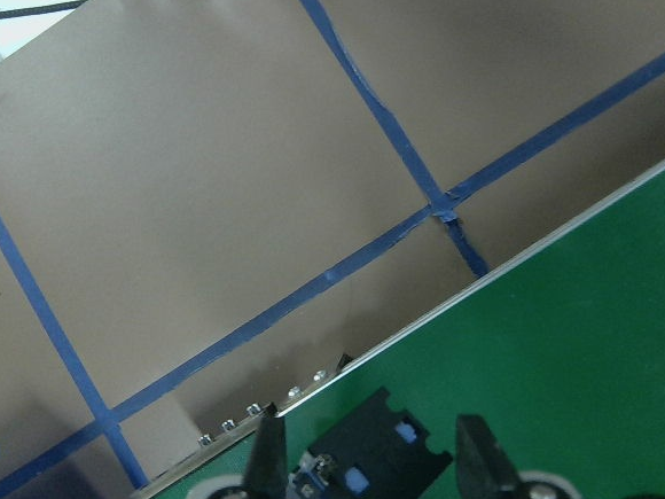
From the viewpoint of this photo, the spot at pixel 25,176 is 34.5 cm away.
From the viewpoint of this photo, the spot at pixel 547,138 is 31.1 cm away.
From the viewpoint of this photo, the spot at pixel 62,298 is 34.2 cm away.
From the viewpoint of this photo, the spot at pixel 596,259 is 23.9 cm away.
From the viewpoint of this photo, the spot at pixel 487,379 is 24.4 cm away.
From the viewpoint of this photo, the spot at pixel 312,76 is 32.7 cm away.
